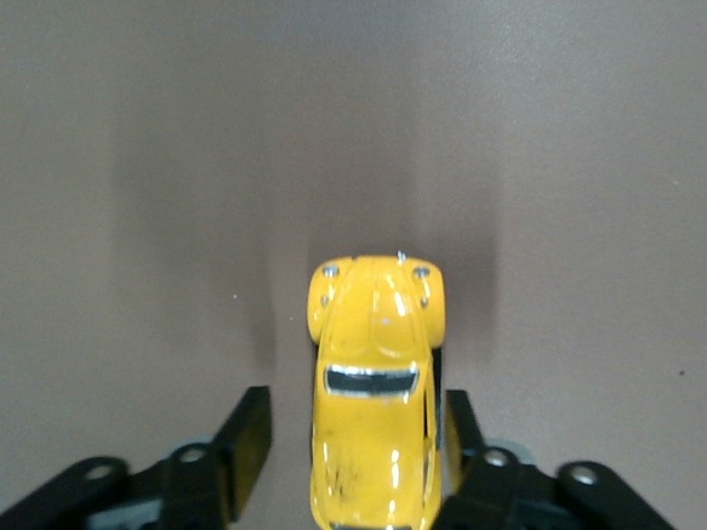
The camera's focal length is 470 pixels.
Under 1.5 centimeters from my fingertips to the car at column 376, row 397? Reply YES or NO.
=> NO.
